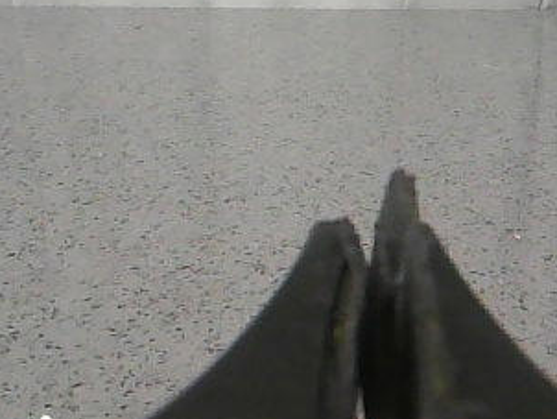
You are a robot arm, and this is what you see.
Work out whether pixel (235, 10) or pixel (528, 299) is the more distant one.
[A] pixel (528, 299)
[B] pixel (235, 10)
B
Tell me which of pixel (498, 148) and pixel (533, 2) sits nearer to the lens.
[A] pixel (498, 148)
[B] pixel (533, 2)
A
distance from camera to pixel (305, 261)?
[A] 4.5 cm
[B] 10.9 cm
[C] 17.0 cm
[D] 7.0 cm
B
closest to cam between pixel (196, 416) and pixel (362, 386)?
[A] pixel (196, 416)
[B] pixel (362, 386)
A
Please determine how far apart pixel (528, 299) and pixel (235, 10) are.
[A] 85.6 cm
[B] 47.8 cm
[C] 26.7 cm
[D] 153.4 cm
B
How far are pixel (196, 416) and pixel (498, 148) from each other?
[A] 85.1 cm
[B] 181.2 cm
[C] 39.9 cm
C
